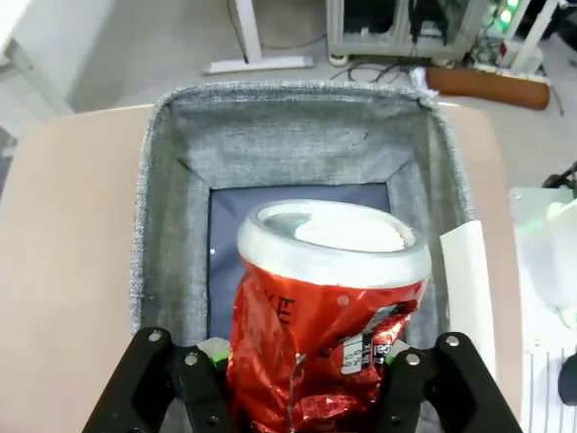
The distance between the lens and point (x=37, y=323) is 0.281m.
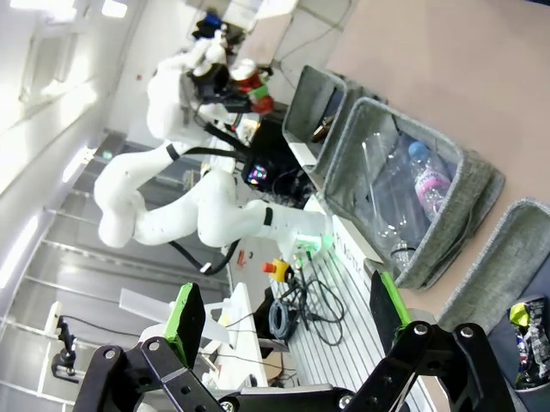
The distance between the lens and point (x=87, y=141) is 4.156m.
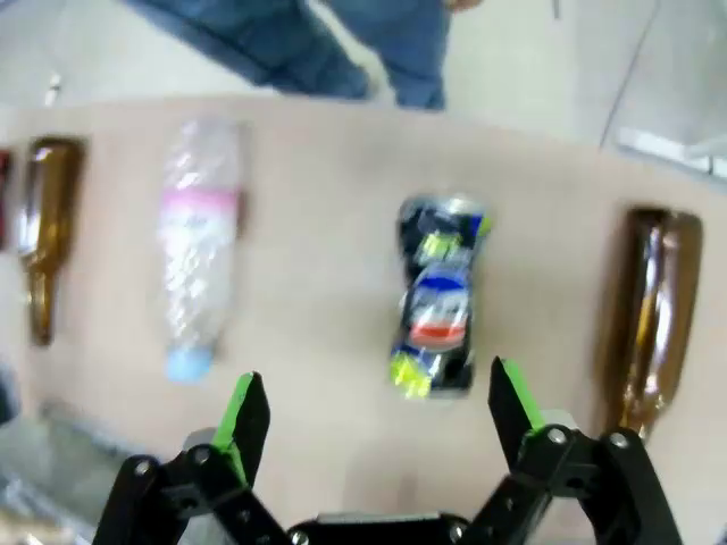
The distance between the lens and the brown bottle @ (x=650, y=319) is 0.190m.
